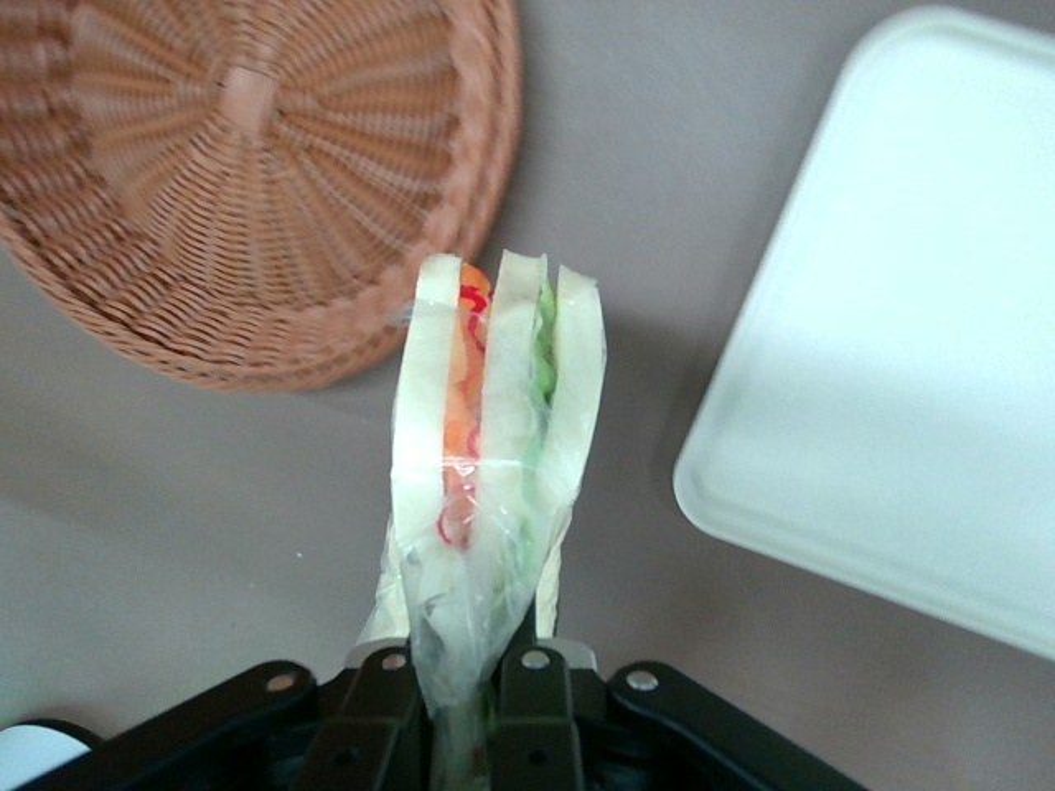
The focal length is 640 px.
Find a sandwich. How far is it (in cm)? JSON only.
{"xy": [495, 445], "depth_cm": 14.5}
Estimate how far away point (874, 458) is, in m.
0.34
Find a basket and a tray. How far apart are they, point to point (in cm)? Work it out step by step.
Basket: at (248, 182), depth ~ 34.1 cm
Tray: at (890, 346), depth ~ 31.7 cm
Difference across the image ~ 34.3 cm
Depth difference = 34.1 - 31.7 = 2.4 cm
Distance = sqrt(difference across the image**2 + depth difference**2) = sqrt(34.3**2 + 2.4**2) = 34.4 cm
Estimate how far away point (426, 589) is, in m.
0.13
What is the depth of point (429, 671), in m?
0.12
